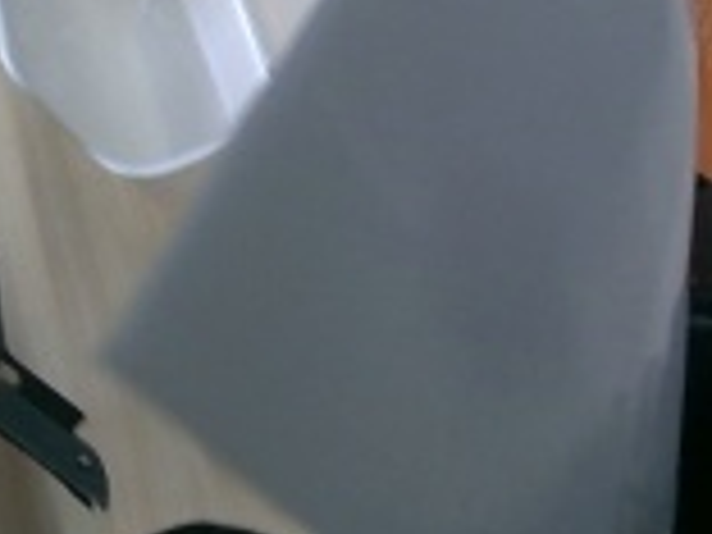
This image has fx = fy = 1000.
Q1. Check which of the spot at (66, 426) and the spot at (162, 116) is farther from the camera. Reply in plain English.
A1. Measured from the camera, the farther of the spot at (66, 426) and the spot at (162, 116) is the spot at (162, 116).

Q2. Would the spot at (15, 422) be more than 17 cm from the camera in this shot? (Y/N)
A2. Y

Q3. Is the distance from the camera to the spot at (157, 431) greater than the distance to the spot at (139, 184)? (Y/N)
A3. N

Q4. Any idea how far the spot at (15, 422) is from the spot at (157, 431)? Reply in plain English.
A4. Taking depth into account, the spot at (15, 422) and the spot at (157, 431) are 8.1 cm apart.

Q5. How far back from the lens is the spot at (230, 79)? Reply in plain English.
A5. The camera depth at the spot at (230, 79) is 38.4 cm.

